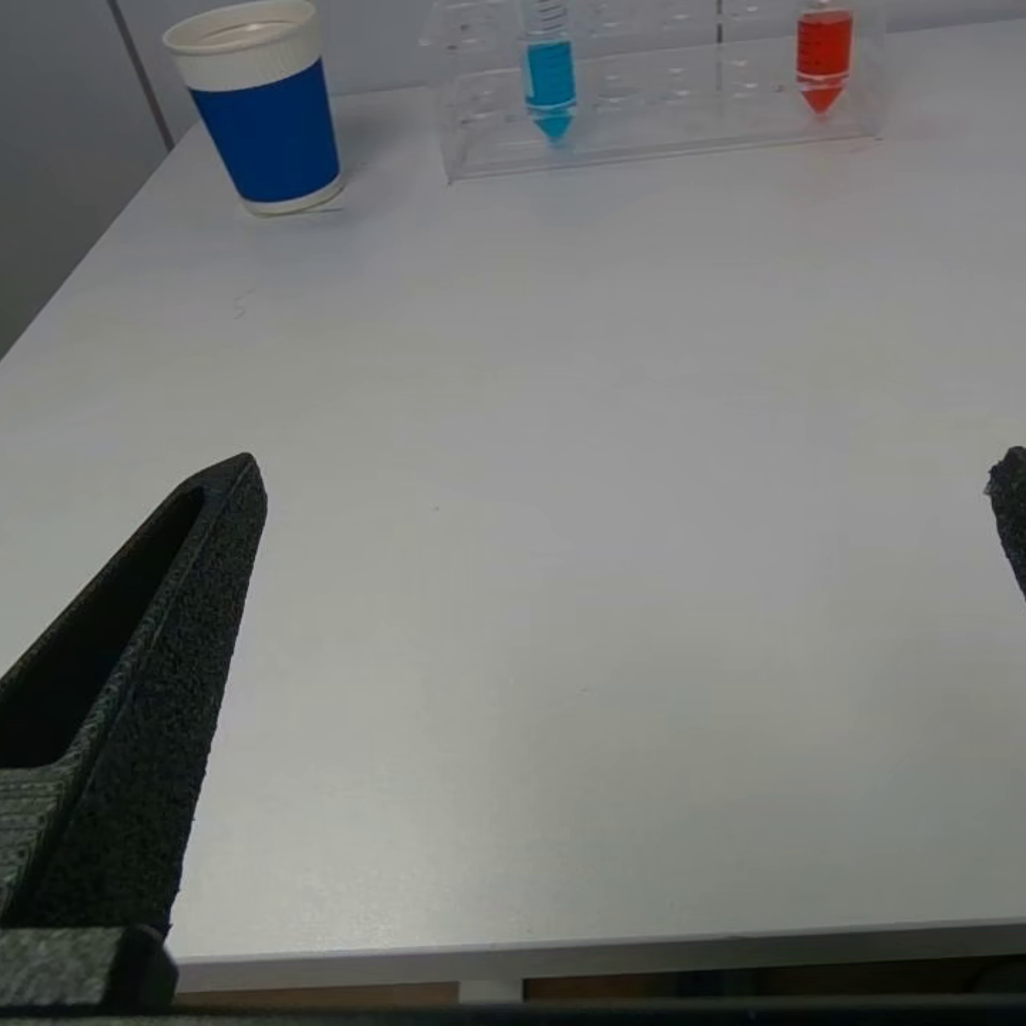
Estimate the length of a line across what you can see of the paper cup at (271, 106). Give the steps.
Physical span ≈ 6.4 cm
Opposite edges: (203, 121), (327, 94)
Span in the image = √((327 - 203)² + (121 - 94)²) = 127 px
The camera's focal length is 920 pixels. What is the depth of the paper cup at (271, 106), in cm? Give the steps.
Distance from the camera = focal length · physical span / span in the image = 920 · 6.4 / 127 = 46.4 cm
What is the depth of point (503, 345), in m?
0.38
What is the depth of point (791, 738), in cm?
23.4
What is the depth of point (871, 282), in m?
0.39
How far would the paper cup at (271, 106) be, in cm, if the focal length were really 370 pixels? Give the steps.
Distance from the camera = focal length · physical span / span in the image = 370 · 6.4 / 127 = 18.6 cm
